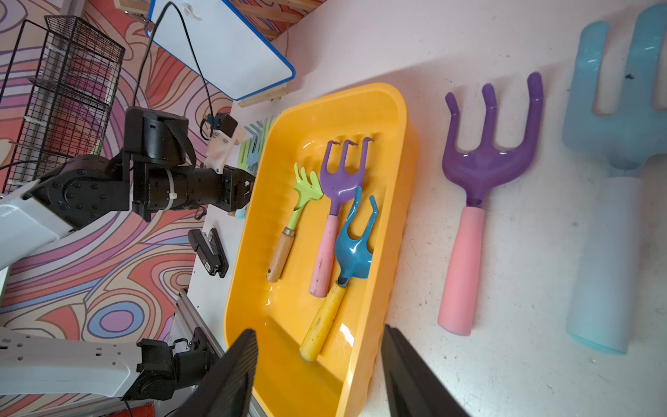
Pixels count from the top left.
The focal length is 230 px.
Point (x=200, y=316) from point (x=440, y=280), distance? Reply in plain English. In the real scene, point (x=200, y=316) and point (x=440, y=280) are separated by 0.590 meters, point to point.
Which is the more distant of point (x=440, y=280) and point (x=525, y=197)? Reply in plain English. In this photo, of point (x=440, y=280) and point (x=525, y=197), the more distant one is point (x=440, y=280).
Not the pixel distance, the real one: how far is point (x=525, y=197) from point (x=138, y=151)? Reply in plain English. Point (x=525, y=197) and point (x=138, y=151) are 0.427 meters apart.
Figure out whether point (x=138, y=151) or point (x=200, y=316) is nearer the camera. Reply in plain English. Out of point (x=200, y=316) and point (x=138, y=151), closest to the camera is point (x=138, y=151).
In this image, which is closer: point (x=97, y=294) or point (x=117, y=366)? Reply in plain English. Looking at point (x=97, y=294) and point (x=117, y=366), the camera sits closer to point (x=117, y=366).
how far away is point (x=97, y=294) from point (x=111, y=115)
Reply in plain English. The vector from point (x=111, y=115) to point (x=97, y=294) has a length of 0.444 meters.
How far away from the viewer does point (x=111, y=115) sit? Reply in plain English. The depth of point (x=111, y=115) is 0.591 meters.
